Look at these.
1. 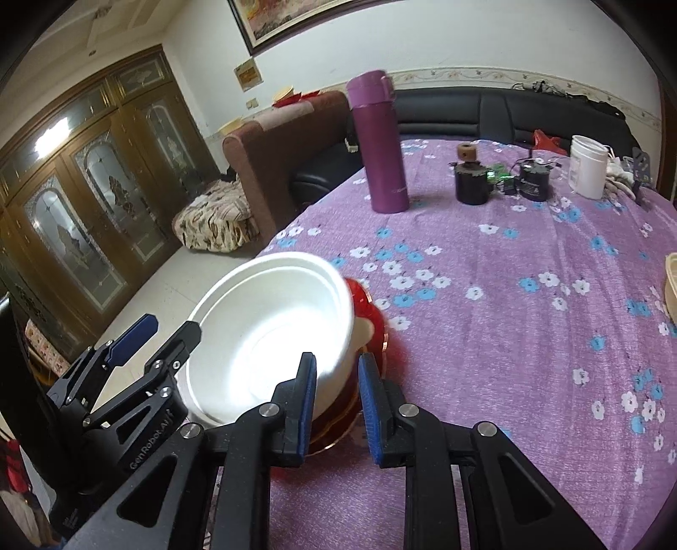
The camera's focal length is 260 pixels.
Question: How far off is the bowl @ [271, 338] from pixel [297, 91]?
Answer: 2285 millimetres

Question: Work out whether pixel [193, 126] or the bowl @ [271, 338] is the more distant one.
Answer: pixel [193, 126]

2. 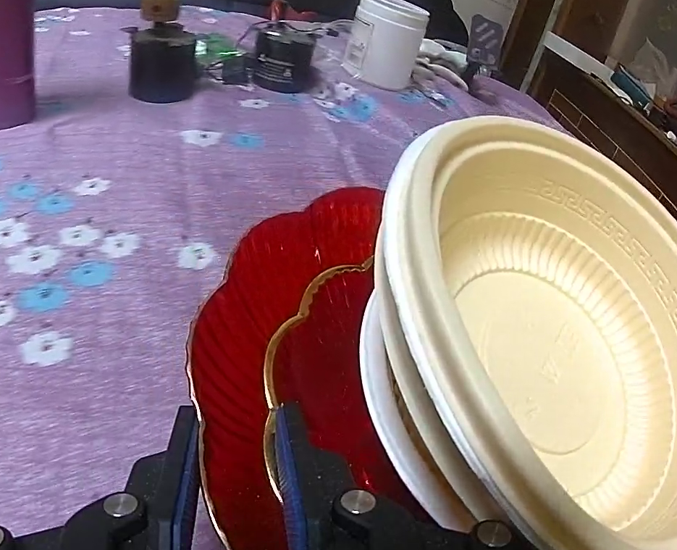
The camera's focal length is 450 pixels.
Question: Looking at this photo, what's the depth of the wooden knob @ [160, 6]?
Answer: 295 millimetres

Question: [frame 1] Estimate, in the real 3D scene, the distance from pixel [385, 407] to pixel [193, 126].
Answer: 3620 millimetres

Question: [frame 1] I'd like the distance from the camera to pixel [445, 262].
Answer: 295 millimetres

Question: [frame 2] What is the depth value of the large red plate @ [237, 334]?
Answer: 128 millimetres

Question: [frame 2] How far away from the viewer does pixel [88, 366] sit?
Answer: 157 millimetres

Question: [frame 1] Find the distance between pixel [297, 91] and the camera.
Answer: 1691 millimetres

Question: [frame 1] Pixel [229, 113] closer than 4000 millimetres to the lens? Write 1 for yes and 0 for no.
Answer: 1

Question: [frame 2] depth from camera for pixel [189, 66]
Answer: 333 millimetres

